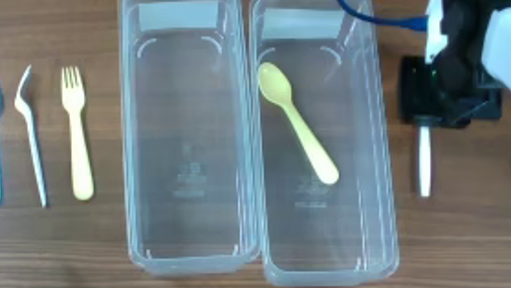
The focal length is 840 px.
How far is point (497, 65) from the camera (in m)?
0.670
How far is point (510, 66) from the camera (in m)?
0.652
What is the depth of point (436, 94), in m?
0.838
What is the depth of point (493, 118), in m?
0.853
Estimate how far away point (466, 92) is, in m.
0.800
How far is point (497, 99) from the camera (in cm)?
85.8
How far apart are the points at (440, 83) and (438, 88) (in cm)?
1.0
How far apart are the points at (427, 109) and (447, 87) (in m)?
0.049
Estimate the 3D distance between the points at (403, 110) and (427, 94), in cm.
3.0
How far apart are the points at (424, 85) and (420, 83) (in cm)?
0.4
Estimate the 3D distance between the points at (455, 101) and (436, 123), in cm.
5.1
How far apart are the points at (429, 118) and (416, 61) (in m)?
0.061
